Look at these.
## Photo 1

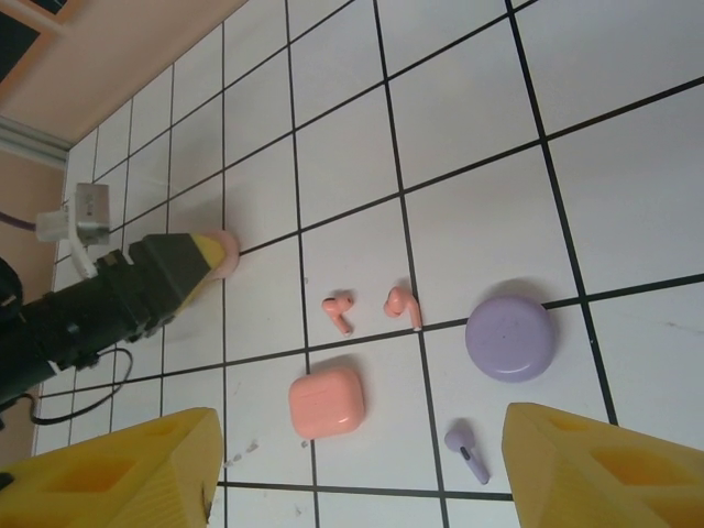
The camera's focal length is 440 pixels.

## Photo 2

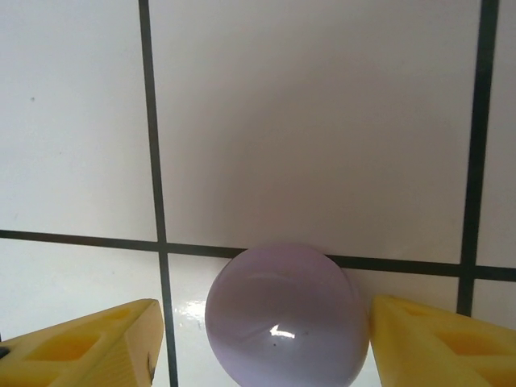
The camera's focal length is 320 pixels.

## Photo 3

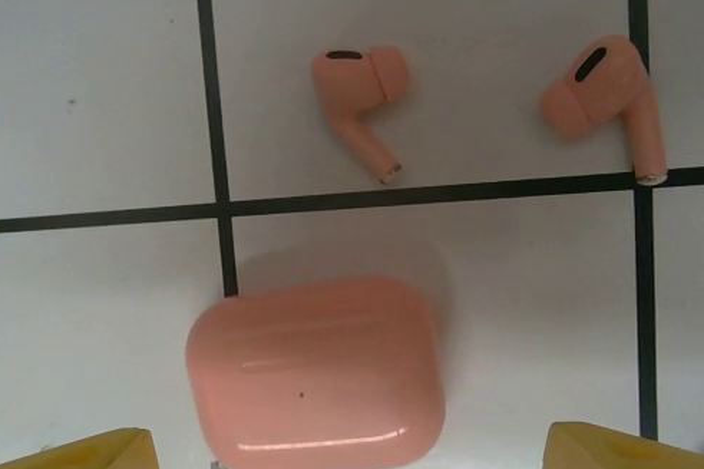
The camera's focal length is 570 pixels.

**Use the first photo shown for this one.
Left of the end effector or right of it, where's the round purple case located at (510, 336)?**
Right

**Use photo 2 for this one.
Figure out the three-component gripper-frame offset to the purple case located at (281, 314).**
5 millimeters to the right / 2 millimeters up / 2 millimeters back

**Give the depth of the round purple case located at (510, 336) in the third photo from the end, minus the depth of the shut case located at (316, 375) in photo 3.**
111 millimeters

